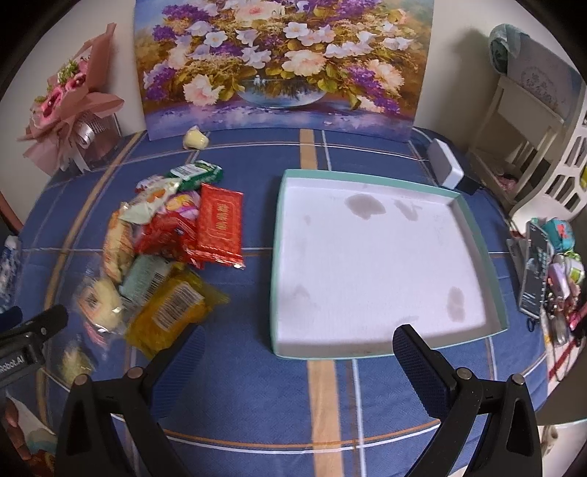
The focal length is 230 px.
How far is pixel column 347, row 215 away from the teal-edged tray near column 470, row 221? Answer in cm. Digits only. 20.8
